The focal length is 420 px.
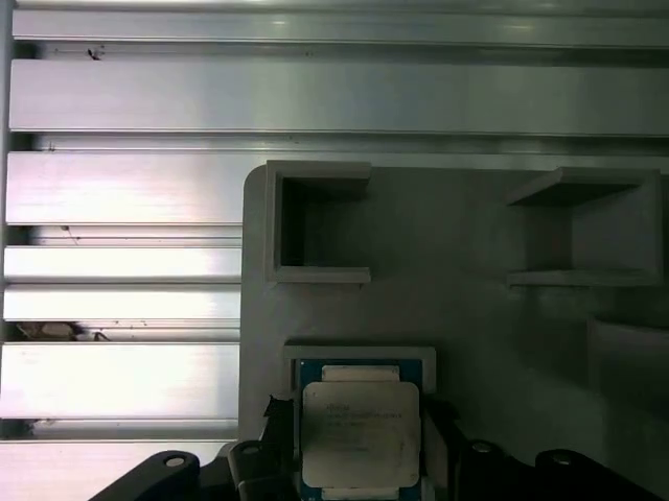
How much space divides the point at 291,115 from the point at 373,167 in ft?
0.14

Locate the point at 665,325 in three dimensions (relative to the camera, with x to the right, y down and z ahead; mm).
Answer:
(136, 28, 168)

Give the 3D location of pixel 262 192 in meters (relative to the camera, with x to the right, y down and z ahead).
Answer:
(-0.028, -0.026, 0.167)

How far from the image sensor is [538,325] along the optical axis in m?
0.17

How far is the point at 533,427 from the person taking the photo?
16.5cm

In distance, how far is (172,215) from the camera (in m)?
0.17

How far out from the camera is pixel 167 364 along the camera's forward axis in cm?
16.9

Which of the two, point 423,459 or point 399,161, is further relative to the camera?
point 399,161

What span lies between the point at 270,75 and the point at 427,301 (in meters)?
0.12

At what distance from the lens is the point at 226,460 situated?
110 mm

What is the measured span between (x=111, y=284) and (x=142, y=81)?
0.09 m

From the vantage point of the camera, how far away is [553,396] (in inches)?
6.52

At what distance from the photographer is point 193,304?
0.561 feet

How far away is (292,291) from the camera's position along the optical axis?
6.51 inches

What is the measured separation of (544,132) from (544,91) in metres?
0.02

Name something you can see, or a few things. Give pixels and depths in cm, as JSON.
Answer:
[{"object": "grey plastic fixture", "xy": [469, 313], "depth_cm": 16.6}, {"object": "cpu", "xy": [362, 433], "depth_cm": 14.8}]

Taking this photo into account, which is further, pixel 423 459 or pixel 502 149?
pixel 502 149
